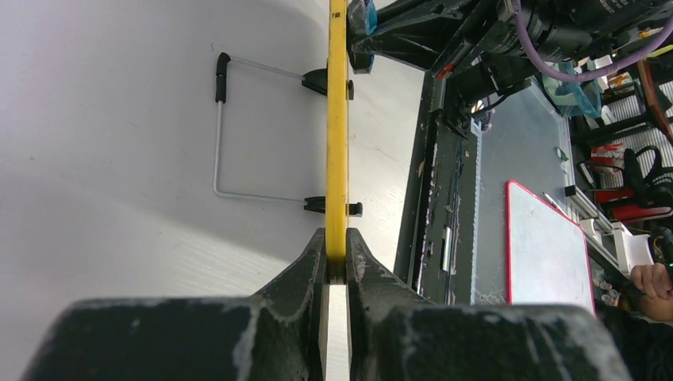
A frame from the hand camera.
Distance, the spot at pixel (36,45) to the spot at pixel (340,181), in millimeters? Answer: 294 millimeters.
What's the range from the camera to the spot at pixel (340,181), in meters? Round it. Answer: 0.12 meters.
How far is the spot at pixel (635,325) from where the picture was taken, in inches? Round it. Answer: 38 inches.
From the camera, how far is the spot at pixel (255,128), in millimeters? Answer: 362 millimeters.
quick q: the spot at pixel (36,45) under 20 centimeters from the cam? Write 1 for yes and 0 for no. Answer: 0
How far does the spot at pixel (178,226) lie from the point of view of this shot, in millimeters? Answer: 290 millimeters.
